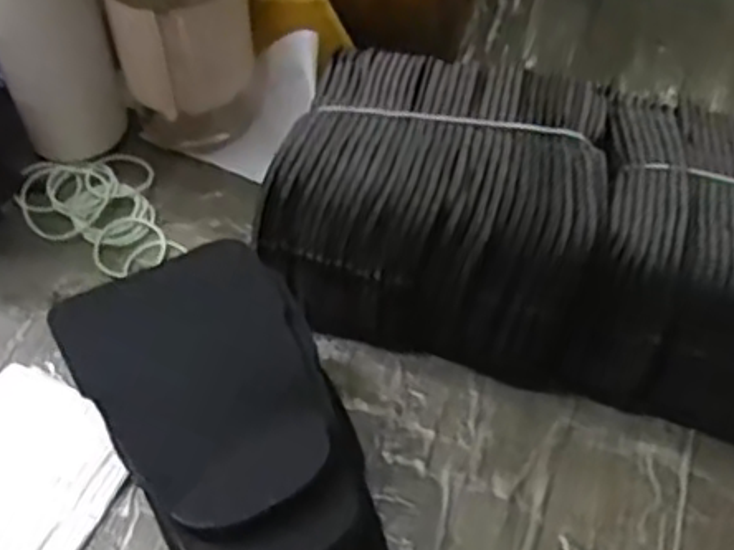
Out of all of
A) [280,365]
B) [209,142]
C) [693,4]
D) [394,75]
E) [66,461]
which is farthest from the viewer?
[693,4]

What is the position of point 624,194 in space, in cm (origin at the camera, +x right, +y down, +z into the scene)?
(11.5, -3.6, 42.9)

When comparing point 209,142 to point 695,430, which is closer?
point 695,430

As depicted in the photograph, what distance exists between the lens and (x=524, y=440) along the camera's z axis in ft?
1.53

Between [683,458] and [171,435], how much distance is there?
0.25m

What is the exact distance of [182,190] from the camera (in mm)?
564

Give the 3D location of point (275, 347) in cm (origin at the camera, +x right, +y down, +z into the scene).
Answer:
(-4.1, 3.3, 41.1)

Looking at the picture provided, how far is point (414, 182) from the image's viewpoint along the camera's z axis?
42.9 cm

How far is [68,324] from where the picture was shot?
0.42m

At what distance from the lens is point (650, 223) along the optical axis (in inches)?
16.39

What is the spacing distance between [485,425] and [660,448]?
0.09 metres

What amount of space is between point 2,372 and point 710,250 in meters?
0.36

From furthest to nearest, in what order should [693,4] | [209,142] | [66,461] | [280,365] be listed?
[693,4], [209,142], [66,461], [280,365]

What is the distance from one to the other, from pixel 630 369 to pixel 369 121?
17.4cm

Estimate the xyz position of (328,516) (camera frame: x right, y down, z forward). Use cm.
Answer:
(-1.6, 9.7, 36.3)

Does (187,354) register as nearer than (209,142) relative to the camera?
Yes

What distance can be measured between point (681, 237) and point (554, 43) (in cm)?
26.8

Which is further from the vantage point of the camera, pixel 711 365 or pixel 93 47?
pixel 93 47

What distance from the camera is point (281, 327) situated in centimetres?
41.7

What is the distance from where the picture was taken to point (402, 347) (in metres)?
0.50

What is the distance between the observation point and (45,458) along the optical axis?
44.9cm

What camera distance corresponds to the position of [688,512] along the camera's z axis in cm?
44.1

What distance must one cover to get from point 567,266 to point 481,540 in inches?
5.30
